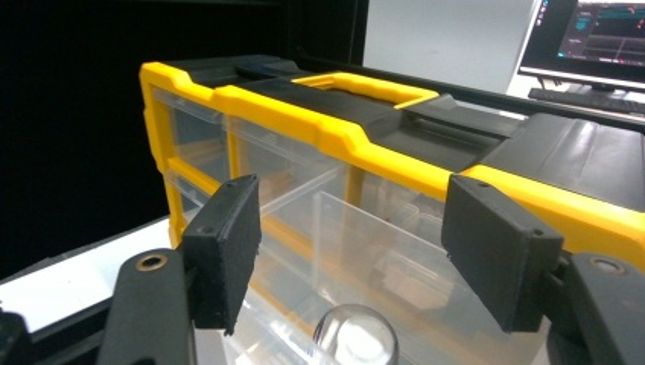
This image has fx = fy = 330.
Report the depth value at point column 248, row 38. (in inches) 52.3 in.
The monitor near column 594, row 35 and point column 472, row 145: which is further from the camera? The monitor near column 594, row 35.
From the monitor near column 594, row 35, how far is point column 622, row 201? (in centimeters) 153.3 cm.
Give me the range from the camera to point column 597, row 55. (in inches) 49.0 in.
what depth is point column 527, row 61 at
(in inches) 53.8 in.
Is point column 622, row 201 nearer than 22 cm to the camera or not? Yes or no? Yes.
